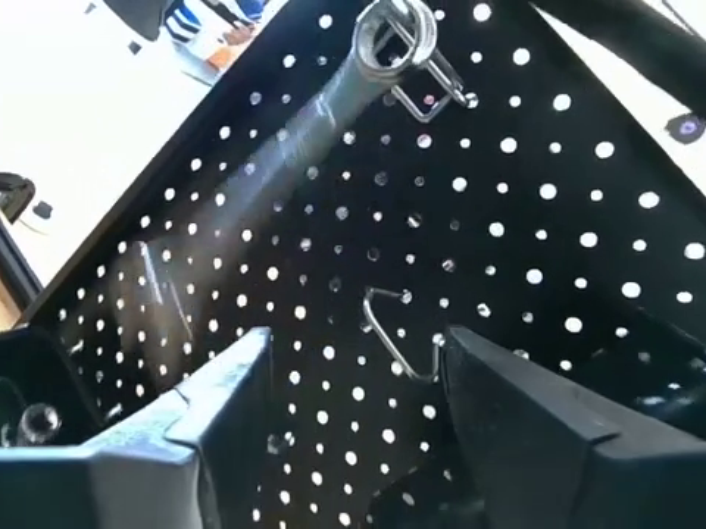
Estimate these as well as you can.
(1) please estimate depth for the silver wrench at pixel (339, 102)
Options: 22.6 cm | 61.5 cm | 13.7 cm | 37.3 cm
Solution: 22.6 cm
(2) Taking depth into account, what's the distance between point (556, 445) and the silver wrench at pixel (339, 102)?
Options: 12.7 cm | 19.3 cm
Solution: 19.3 cm
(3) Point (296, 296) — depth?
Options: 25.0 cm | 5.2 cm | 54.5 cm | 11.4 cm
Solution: 25.0 cm
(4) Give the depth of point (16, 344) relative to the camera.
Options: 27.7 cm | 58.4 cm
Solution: 27.7 cm
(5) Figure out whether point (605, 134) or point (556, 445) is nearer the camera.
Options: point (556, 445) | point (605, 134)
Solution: point (556, 445)
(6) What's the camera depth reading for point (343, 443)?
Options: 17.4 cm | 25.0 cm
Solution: 25.0 cm
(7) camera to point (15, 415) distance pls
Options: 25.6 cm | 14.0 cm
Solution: 25.6 cm
